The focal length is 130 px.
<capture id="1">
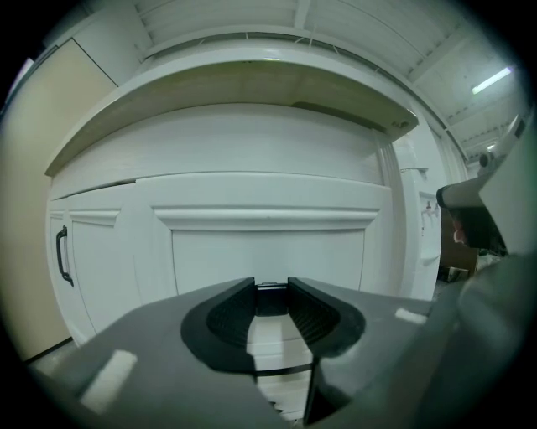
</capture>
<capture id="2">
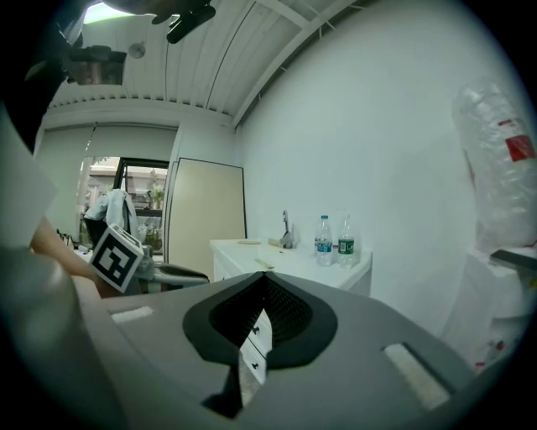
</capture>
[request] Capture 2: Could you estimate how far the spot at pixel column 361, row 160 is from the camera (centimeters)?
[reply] 51.2 centimeters.
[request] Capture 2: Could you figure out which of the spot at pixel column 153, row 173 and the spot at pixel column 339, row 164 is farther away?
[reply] The spot at pixel column 153, row 173.
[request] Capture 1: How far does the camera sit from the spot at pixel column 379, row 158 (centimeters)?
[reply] 13.8 centimeters.
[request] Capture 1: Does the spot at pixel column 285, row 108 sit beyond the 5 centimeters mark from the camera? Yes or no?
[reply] Yes.
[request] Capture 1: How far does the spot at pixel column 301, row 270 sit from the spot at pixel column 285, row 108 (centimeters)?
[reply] 18.4 centimeters.
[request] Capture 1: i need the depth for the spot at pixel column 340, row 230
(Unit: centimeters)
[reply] 12.9 centimeters.
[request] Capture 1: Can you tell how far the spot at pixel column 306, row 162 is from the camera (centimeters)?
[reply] 12.5 centimeters.
